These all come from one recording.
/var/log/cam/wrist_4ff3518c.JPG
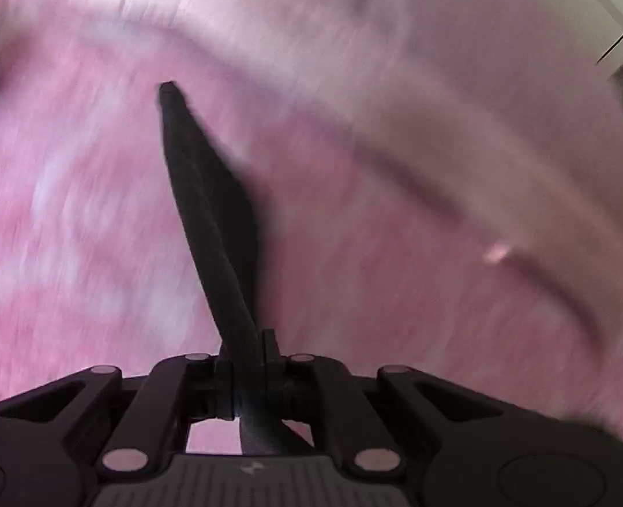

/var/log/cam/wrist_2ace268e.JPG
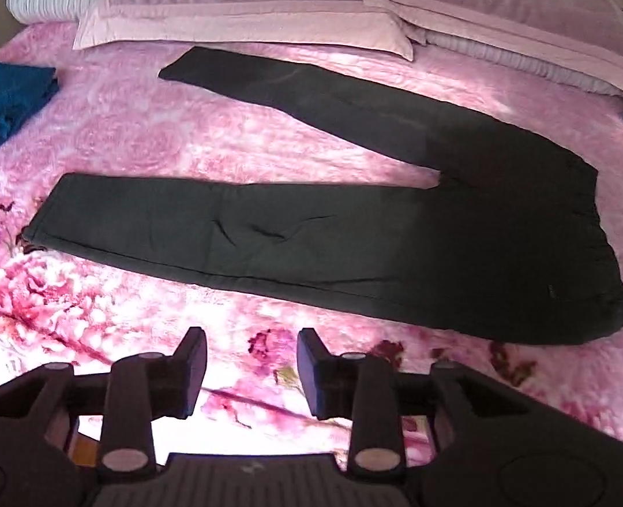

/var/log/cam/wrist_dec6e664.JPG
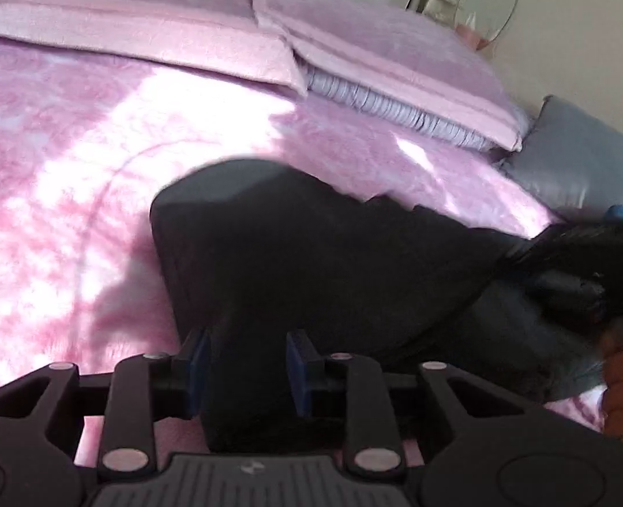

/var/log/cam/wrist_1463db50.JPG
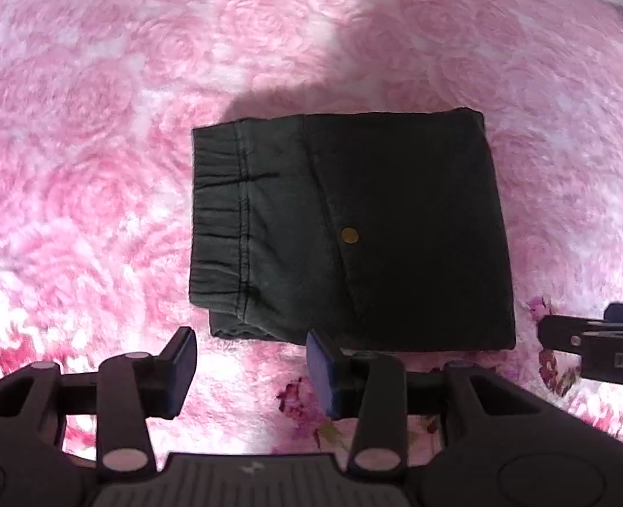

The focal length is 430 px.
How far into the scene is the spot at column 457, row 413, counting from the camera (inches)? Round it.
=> Roughly 3 inches from the viewpoint.
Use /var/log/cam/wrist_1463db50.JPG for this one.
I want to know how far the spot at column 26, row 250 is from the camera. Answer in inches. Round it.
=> Close to 14 inches.
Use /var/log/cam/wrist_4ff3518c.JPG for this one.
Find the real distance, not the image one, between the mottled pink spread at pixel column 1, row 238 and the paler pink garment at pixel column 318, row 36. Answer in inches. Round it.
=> Estimated: 11 inches.
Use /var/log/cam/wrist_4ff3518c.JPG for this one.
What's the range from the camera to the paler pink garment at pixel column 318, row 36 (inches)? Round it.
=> Its depth is about 12 inches.
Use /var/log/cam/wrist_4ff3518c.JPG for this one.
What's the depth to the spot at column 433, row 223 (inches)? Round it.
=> 16 inches from the camera.
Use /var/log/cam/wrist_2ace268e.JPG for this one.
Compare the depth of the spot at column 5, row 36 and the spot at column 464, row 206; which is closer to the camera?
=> Pretty sure it's the spot at column 464, row 206.
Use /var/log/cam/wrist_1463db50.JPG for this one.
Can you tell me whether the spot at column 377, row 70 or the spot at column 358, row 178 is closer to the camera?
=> I'd say the spot at column 358, row 178.
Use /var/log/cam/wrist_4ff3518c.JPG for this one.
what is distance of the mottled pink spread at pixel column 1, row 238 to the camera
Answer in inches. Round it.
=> It's roughly 9 inches from the lens.
